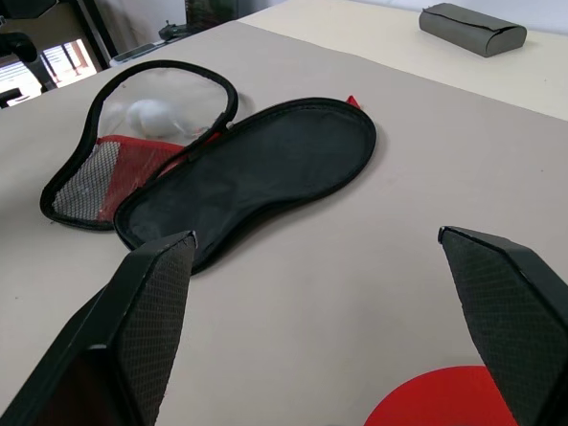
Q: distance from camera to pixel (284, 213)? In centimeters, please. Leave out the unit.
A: 31.5
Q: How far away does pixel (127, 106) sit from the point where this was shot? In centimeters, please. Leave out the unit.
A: 46.0
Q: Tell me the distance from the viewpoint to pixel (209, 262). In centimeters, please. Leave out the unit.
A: 28.7
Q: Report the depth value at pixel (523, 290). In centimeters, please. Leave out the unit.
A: 6.9
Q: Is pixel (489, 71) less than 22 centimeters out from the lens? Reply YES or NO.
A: NO
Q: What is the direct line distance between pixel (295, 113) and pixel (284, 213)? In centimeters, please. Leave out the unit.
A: 15.6
